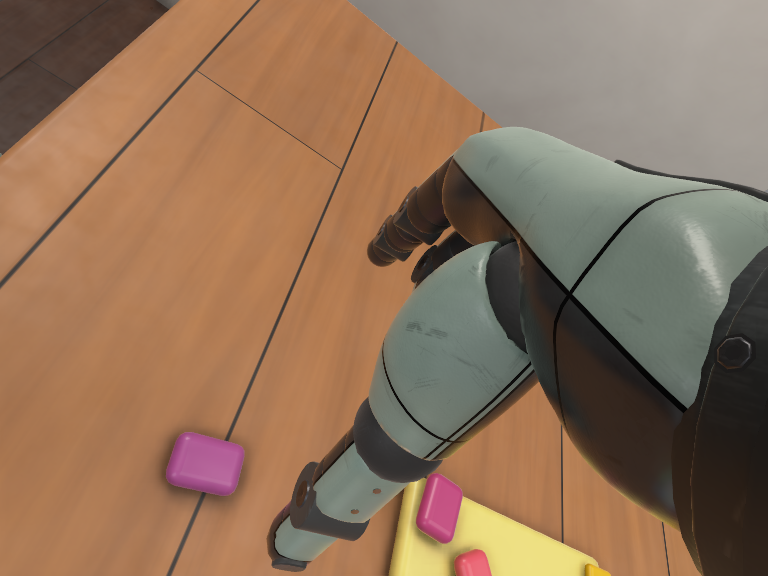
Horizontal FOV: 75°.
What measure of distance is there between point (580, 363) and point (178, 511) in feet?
0.911

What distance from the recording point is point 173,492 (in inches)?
11.07

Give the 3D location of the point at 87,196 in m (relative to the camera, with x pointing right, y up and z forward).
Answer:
(-0.193, 0.060, 0.328)

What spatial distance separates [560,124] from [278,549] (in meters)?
1.514

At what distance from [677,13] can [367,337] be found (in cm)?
124.4

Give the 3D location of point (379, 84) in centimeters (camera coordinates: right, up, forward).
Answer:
(-0.5, 23.4, 57.9)

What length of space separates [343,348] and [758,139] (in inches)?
58.82

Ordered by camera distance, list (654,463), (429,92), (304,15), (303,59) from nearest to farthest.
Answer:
(654,463) → (303,59) → (304,15) → (429,92)

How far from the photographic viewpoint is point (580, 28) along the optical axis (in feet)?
4.086

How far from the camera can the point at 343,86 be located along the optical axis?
538mm

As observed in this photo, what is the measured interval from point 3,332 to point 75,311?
0.035 metres

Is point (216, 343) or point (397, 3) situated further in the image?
point (397, 3)

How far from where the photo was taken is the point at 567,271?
0.238ft

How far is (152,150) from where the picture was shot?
370 millimetres

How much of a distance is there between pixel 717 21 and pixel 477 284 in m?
1.461

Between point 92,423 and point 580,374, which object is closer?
point 580,374

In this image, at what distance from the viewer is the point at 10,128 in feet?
3.440

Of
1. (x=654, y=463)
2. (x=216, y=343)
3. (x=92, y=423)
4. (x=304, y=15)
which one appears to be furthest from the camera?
(x=304, y=15)

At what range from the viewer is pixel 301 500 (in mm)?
131

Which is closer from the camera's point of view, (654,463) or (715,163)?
(654,463)

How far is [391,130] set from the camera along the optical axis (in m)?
0.552

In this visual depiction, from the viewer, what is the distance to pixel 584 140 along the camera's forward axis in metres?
1.470

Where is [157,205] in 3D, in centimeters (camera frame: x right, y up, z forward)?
(-15.9, 5.8, 35.3)
